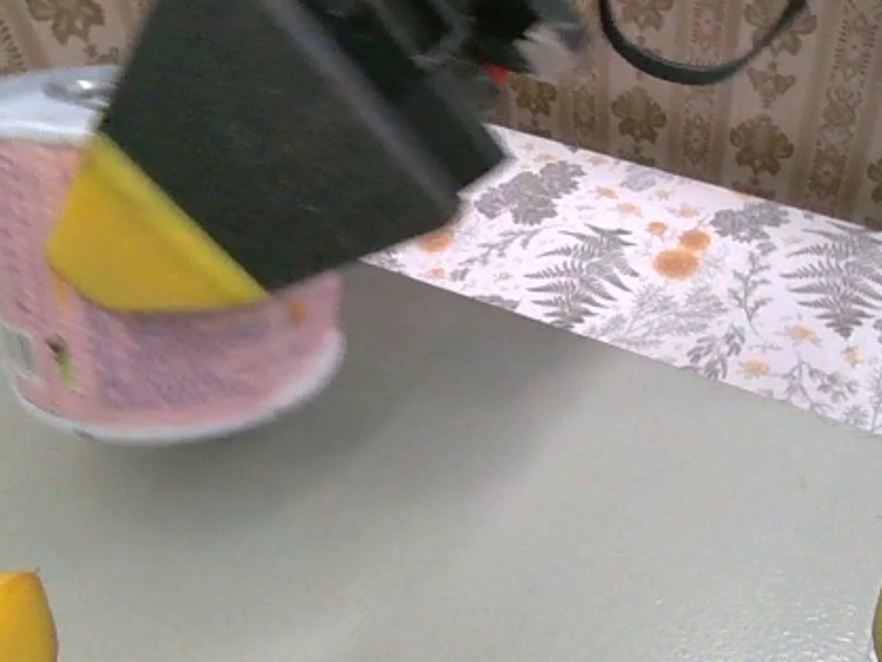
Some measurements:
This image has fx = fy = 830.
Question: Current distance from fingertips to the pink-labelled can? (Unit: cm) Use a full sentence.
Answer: The distance from the fingertips to the pink-labelled can is 10.0 cm.

